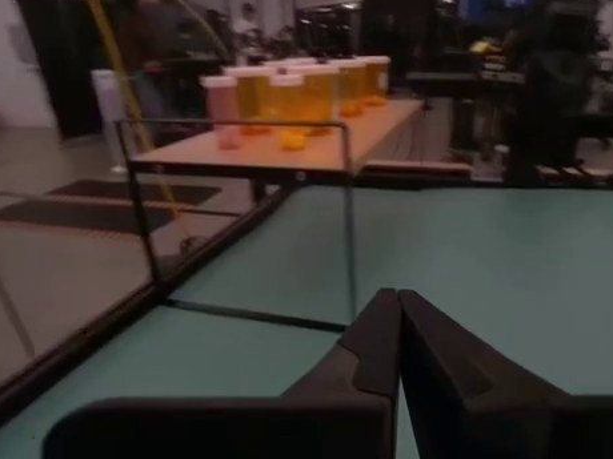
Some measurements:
Estimate the extra distance from the camera to the surface at (x=237, y=250) compared with the surface at (x=253, y=353). (Unit: cm) -> 19.4 cm
Which is the more faraway one, the surface at (x=100, y=200) or the surface at (x=551, y=363)? -> The surface at (x=100, y=200)
Between the surface at (x=577, y=345) and the surface at (x=59, y=32), which is further from where the shot was taken? -> The surface at (x=59, y=32)
Estimate the camera's range to the surface at (x=203, y=32). (Unit: cm) -> 417.2 cm
How far would I have to move to get from the surface at (x=100, y=200) to the surface at (x=577, y=345) in a straight line (cm)? -> 365.7 cm
